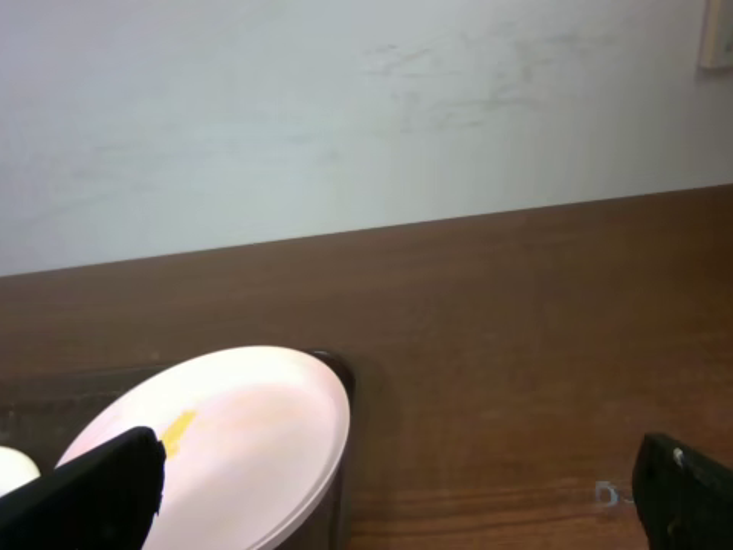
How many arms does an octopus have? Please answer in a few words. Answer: Eight arms.
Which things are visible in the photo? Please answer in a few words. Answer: Plate, dark rack or tray, brown wooden surface, pale wall, partial white object, black gripper fingers.
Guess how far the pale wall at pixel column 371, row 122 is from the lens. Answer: 579 mm
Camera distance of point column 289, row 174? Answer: 611 mm
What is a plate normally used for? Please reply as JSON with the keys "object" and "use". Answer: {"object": "plate", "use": "holding and serving food"}
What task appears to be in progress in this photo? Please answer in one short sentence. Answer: The gripper appears to be handling dishware at a dark rack or tray, although the exact task is not certain.
